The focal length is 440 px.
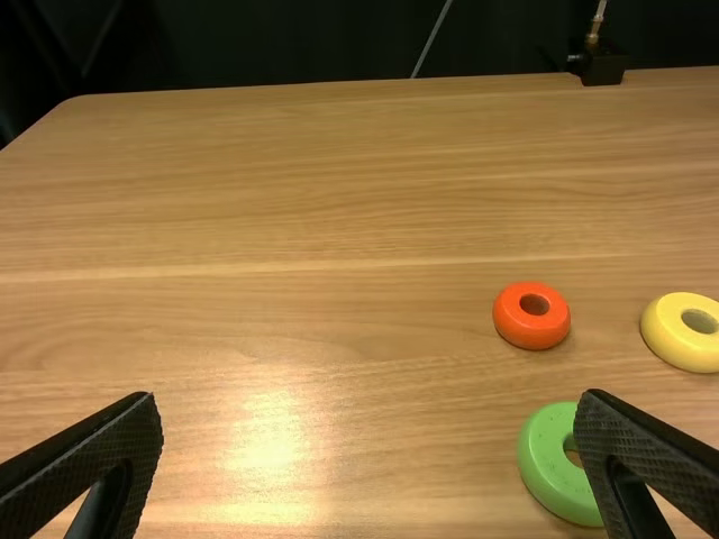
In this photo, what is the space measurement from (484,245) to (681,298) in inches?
4.84

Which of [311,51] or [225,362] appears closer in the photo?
[225,362]

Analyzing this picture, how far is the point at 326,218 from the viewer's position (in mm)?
355

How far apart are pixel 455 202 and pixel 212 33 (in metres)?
0.455

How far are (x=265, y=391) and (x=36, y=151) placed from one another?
422 millimetres

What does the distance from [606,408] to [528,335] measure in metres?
0.177

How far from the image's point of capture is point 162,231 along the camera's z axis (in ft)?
1.154

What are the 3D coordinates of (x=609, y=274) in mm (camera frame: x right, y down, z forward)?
(166, 5, 294)

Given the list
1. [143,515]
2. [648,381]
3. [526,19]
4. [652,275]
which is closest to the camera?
[143,515]

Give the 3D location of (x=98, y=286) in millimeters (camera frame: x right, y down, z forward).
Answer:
(-187, 14, 308)

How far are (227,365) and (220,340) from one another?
2.0 cm

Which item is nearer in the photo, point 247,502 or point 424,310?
point 247,502

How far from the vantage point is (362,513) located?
19.3 cm

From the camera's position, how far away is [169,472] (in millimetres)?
210

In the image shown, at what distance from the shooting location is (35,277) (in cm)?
31.7

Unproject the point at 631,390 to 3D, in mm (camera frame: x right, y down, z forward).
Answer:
(142, 65, 230)

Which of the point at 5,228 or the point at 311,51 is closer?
the point at 5,228

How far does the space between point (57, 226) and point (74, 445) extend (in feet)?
1.214

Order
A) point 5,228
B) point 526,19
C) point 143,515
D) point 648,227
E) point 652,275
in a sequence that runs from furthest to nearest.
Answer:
point 526,19
point 5,228
point 648,227
point 652,275
point 143,515

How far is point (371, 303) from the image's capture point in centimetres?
28.5

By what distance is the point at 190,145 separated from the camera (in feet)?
1.507

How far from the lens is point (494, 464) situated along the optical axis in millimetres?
206

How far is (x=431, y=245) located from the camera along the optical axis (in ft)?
1.063
